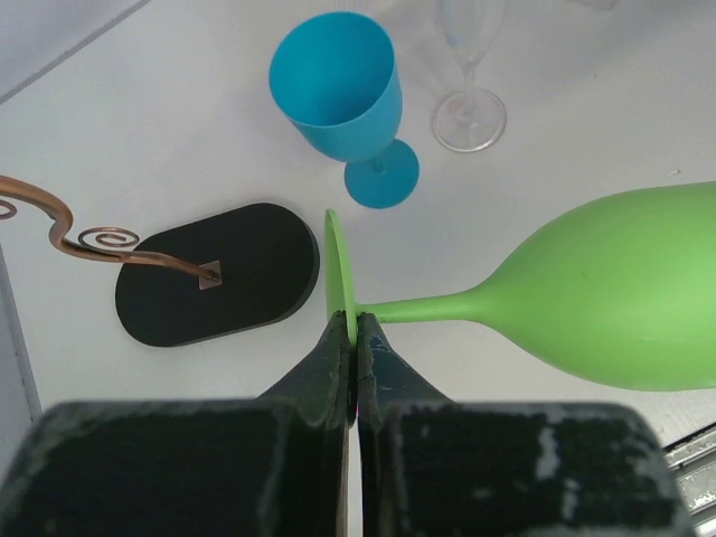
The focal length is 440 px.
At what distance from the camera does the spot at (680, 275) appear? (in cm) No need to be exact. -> Its depth is about 13 cm.
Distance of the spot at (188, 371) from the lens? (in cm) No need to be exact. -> It's roughly 43 cm from the lens.
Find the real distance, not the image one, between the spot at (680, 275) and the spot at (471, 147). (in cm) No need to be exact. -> Straight line: 30 cm.
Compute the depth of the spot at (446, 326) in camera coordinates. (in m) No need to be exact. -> Looks like 0.38 m.
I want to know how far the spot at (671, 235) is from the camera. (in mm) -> About 140 mm.
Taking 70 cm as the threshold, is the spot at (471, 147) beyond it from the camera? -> Nope
